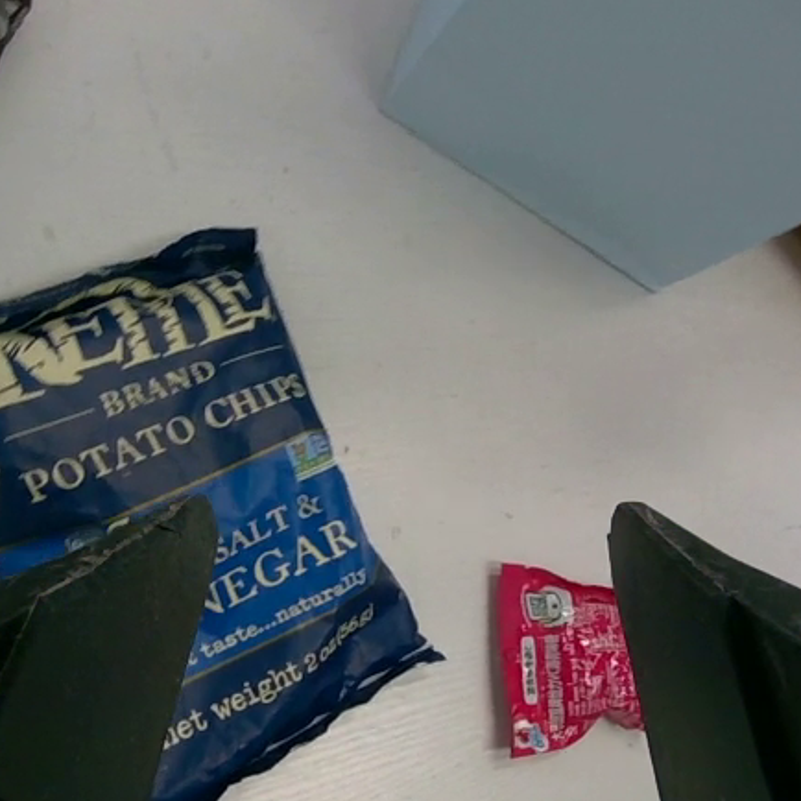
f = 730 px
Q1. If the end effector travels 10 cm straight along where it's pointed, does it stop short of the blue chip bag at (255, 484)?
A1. No.

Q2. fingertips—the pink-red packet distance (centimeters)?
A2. Distance from the claw tips to the pink-red packet is estimated at 23.9 cm.

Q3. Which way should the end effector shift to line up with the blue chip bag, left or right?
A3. Measured against the claw, the blue chip bag lies left.

